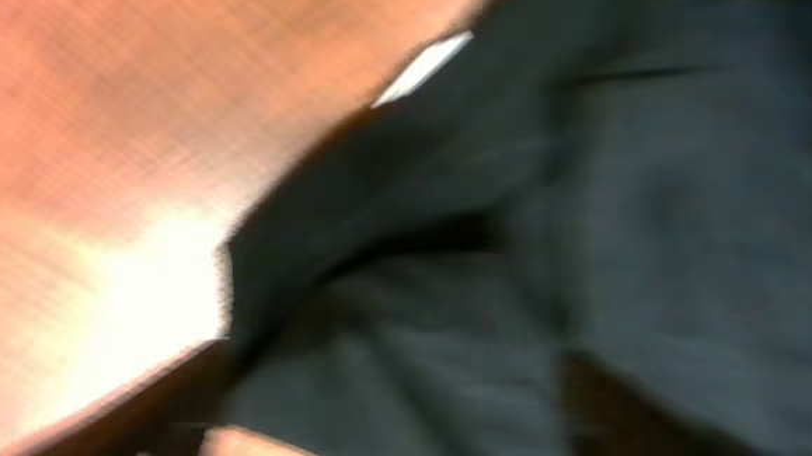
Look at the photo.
- How far should you strafe to line up with the black garment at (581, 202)? Use inches.
- right: 2.6 inches
